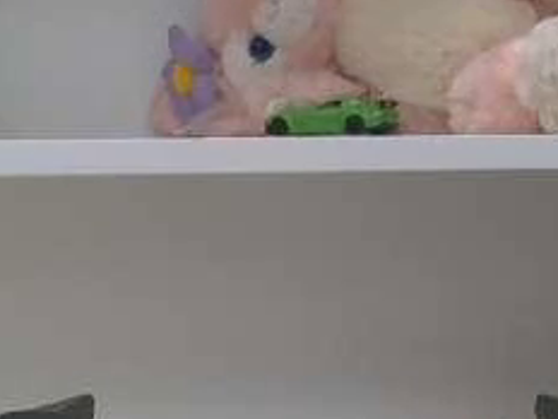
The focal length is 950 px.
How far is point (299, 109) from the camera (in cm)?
57.4
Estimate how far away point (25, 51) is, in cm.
71.0
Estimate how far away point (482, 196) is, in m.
0.74
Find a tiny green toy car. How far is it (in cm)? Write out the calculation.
Location: (333, 114)
Opposite edges: (270, 120), (397, 114)
Apparent size = √((397 - 270)² + (120 - 114)²) = 127 px
Actual size ≈ 7.7 cm
Distance = focal length · actual size / apparent size = 950 · 7.7 / 127 = 57.6 cm
